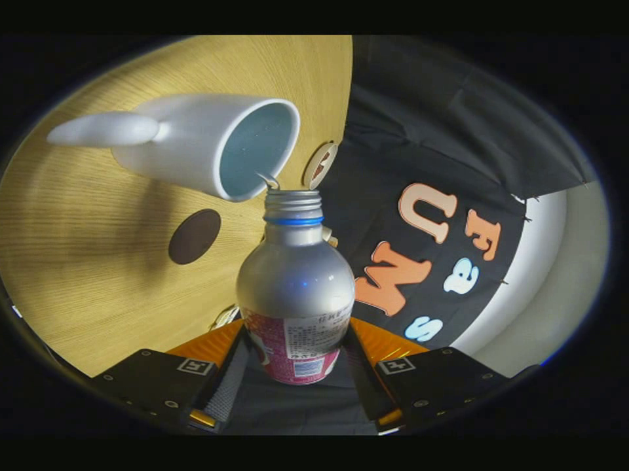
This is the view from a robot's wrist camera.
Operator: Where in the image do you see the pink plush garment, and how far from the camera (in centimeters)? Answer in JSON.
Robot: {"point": null, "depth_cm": null}
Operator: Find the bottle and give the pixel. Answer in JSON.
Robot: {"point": [295, 288]}
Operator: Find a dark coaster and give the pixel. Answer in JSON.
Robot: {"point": [194, 236]}
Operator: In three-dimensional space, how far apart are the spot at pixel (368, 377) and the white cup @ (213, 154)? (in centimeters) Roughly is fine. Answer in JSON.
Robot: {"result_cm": 13}
